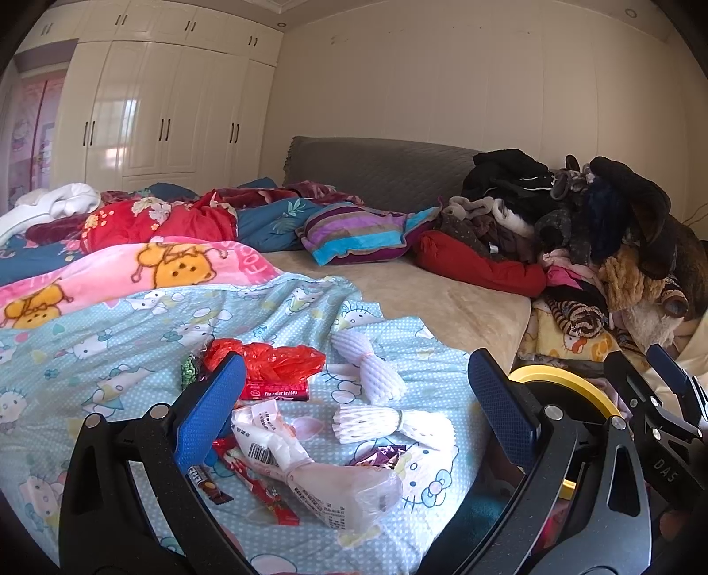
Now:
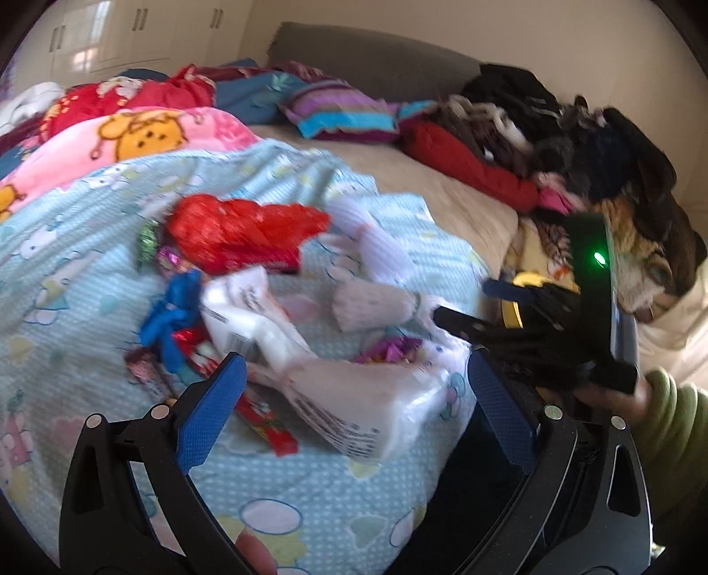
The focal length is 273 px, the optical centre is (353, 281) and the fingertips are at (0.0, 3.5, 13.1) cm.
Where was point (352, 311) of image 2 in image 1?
[344, 428]
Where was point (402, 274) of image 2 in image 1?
[393, 393]
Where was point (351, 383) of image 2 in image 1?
[329, 477]
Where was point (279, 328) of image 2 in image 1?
[286, 441]
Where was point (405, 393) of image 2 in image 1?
[361, 484]
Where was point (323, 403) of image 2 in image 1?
[311, 490]
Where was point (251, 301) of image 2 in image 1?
[266, 423]
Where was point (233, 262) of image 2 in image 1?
[257, 391]
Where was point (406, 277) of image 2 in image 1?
[400, 394]
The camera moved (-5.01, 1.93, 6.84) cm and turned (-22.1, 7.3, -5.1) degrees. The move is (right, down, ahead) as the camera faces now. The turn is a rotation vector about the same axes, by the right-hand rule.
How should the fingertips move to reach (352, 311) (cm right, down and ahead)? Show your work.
Match in image 1: (344, 428)
Lens distortion: noticeable, but triangulation still works here
Without the rotation = (344, 428) rotated by (22.1, -7.3, 5.1) degrees = (304, 309)
Disparity in x = 304 − 352 = -48 px
Pixels from centre = 304 − 353 = -49 px
Depth = (focal length × move right − pixels from centre × move ahead) / disparity = (273 × (-5.01) − (-49) × 6.84) / (-48) = (-1367.73 − (-335.16)) / (-48) = -1032.57 / (-48) = 21.5 cm
Right of the camera = (x − centre x) × depth / focal length = (352 − 353) × 21.5 / 273 = -0.1 cm
Down from the camera = (y − centre y) × depth / focal length = (311 − 281) × 21.5 / 273 = 2.4 cm
From the fingertips = (right, down, depth) − fingertips = (-0.1, 2.4, 21.5) − (0.0, 3.5, 13.1) = (-0.1, -1.1, 8.4) cm
Is that point where the fingertips would close? no
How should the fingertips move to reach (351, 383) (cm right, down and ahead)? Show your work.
Match in image 1: (329, 477)
Lens distortion: too large to triangulate
Depth by eye ≈ 13.0 cm
Right of the camera ≈ -0.1 cm
Down from the camera ≈ 5.1 cm
From the fingertips = (right, down, depth) − fingertips = (-0.1, 5.1, 13.0) − (0.0, 3.5, 13.1) = (-0.1, 1.6, -0.1) cm
Is that point where the fingertips would close? maybe
